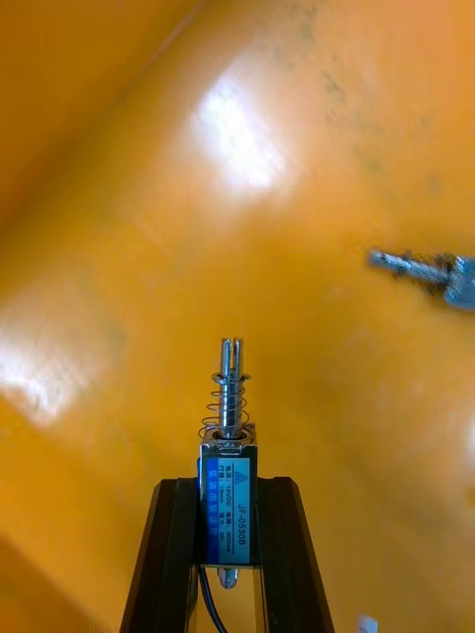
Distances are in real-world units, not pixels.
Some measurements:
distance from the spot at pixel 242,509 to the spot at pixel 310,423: 5.6 cm
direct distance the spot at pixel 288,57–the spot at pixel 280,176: 3.4 cm
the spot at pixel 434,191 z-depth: 11.9 cm
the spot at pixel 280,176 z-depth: 12.2 cm
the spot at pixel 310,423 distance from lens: 13.9 cm
